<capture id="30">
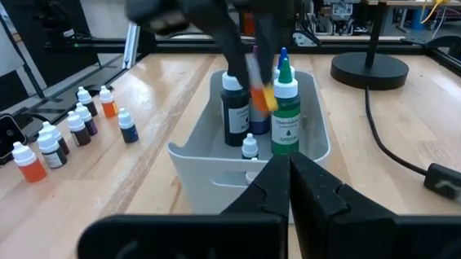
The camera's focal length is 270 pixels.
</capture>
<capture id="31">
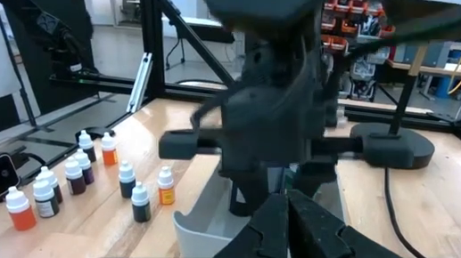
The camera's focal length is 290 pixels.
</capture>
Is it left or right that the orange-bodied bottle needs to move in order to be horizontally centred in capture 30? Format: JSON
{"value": "right"}
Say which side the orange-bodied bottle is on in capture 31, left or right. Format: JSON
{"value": "left"}
